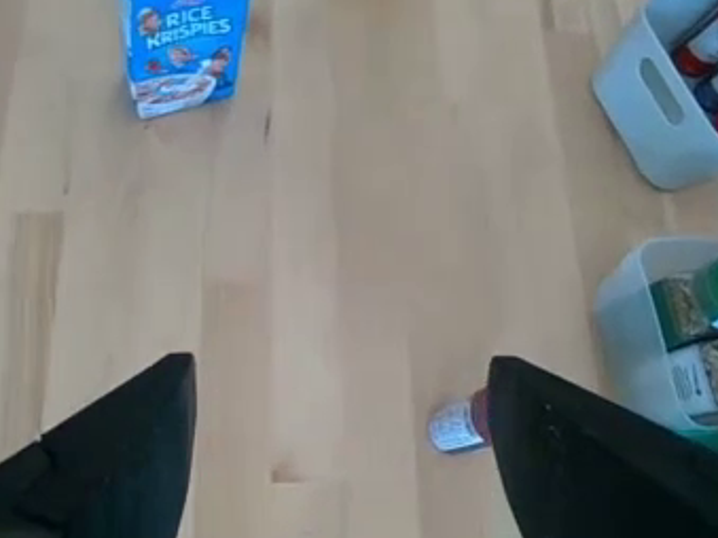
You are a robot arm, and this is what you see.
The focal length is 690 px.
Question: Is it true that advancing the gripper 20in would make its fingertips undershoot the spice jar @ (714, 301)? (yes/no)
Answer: no

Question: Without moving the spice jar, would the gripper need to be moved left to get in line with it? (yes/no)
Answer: no

